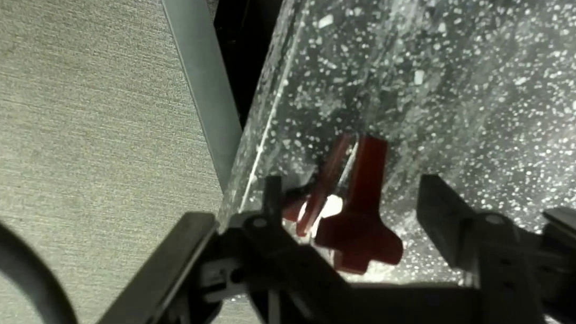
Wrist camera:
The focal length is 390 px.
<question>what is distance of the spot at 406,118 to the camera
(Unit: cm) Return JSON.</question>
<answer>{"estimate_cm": 16.6}</answer>
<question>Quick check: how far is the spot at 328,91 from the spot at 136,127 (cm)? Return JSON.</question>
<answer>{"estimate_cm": 95.1}</answer>
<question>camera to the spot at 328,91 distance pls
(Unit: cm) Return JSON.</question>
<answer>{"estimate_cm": 15.8}</answer>
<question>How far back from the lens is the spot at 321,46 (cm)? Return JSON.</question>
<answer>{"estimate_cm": 15.0}</answer>
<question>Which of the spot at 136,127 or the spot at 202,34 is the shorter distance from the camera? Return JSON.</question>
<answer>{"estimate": "spot at 202,34"}</answer>
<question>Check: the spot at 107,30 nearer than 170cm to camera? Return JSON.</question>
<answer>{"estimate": true}</answer>
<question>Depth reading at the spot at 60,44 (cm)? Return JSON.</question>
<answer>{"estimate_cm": 89.3}</answer>
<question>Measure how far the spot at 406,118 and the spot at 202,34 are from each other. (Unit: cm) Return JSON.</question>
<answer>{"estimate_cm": 10.4}</answer>
